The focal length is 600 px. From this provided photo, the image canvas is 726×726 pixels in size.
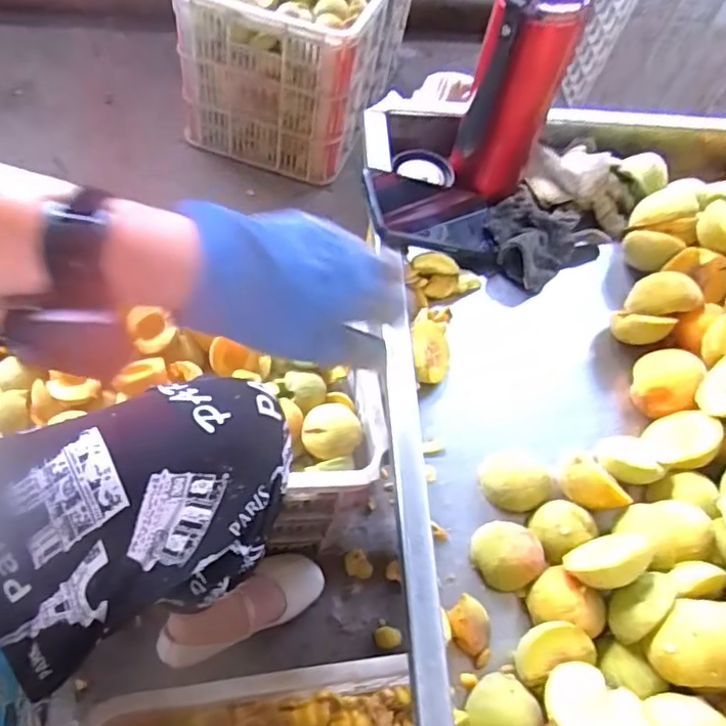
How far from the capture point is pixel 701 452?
525mm

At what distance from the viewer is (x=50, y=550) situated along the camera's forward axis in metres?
0.363

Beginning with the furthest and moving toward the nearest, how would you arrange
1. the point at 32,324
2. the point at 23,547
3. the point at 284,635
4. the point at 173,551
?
the point at 284,635
the point at 173,551
the point at 23,547
the point at 32,324

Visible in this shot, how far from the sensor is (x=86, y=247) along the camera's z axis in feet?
1.000

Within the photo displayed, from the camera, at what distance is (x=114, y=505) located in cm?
37.7

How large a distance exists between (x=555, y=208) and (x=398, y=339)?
0.359m

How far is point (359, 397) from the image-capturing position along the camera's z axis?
713 millimetres

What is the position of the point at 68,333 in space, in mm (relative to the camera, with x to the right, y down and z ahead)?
(-157, -14, 308)

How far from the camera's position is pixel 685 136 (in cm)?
77.0

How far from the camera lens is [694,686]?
399 mm

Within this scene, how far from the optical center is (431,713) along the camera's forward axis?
350mm

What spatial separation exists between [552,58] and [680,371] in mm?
290

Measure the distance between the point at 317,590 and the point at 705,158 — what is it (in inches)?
27.13

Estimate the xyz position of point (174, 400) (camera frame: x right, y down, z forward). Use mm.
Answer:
(-135, 29, 414)

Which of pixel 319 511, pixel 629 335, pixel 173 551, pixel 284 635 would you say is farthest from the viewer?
pixel 284 635

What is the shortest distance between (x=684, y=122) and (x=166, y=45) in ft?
3.882

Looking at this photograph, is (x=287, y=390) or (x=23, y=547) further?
(x=287, y=390)

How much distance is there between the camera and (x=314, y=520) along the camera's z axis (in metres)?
0.718

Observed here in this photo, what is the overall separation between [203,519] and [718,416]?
0.424m

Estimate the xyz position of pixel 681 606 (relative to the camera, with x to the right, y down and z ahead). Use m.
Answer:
(0.215, 0.171, 0.421)

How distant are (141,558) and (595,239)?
1.832ft

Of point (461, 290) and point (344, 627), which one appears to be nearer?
point (461, 290)

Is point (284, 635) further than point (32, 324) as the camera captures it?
Yes
